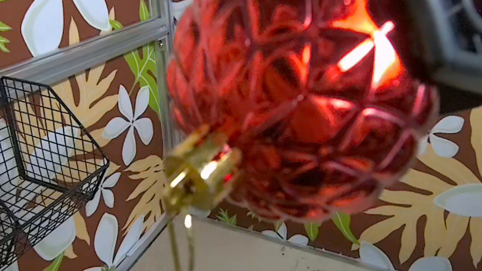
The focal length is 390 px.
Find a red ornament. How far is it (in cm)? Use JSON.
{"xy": [295, 75], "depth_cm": 6.1}
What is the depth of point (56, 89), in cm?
55.7
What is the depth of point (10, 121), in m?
0.47
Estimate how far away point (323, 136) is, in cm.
6.3
